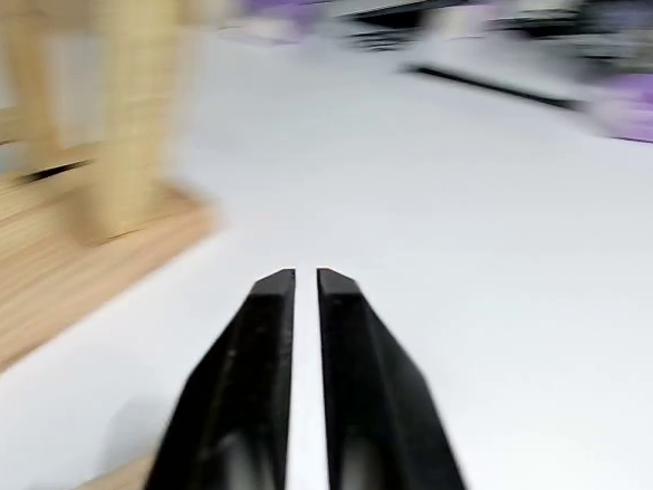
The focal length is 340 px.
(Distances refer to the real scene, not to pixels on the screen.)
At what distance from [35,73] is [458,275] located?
300 mm

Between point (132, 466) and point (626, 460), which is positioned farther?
point (626, 460)

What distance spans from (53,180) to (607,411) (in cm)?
35.8

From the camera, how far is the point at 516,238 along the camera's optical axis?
27.4 centimetres

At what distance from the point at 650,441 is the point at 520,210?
7.53 inches

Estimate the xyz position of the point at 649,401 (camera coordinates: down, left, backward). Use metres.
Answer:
(0.081, -0.168, -0.177)

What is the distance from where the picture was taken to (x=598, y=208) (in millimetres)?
323

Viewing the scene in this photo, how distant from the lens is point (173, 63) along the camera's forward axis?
0.502ft

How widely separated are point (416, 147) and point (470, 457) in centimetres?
30.8

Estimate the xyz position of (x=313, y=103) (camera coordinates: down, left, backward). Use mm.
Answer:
(-183, 18, -447)

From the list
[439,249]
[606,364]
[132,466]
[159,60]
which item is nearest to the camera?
[132,466]

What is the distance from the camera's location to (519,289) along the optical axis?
230mm

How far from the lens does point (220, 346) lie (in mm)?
68

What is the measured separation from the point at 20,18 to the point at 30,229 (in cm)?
11.2

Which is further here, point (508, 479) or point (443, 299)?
point (443, 299)

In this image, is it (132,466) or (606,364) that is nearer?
(132,466)

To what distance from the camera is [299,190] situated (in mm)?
293

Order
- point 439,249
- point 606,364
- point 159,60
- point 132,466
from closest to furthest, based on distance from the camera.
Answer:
point 132,466 → point 159,60 → point 606,364 → point 439,249

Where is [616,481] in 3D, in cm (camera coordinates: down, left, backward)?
(10.3, -12.6, -14.5)

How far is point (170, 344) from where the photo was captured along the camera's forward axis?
171mm

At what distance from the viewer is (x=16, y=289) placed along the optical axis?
6.34 inches

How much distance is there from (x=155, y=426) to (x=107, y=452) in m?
0.02

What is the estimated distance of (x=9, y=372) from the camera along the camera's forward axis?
0.15 metres
